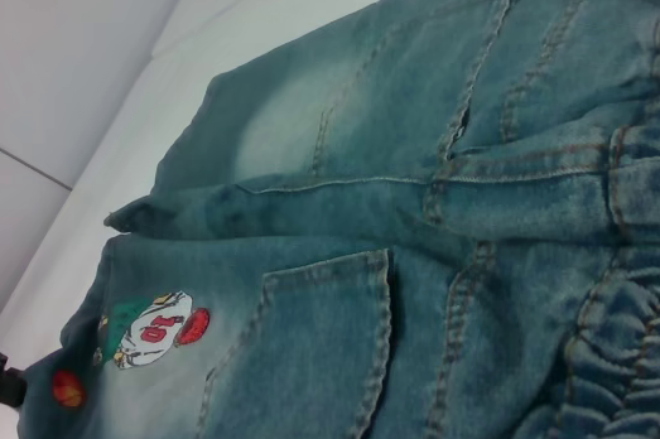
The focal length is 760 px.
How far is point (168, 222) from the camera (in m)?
0.501
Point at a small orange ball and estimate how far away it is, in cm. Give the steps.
Pixel: (67, 387)
Endpoints: (69, 371), (69, 406)
Span in pixels = 406 - 371 = 35 px
Physical span ≈ 2.3 cm
Depth = focal length * physical span / span in pixels = 760 * 2.3 / 35 = 49.9 cm
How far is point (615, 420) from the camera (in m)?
0.209
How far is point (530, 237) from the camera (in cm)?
26.1
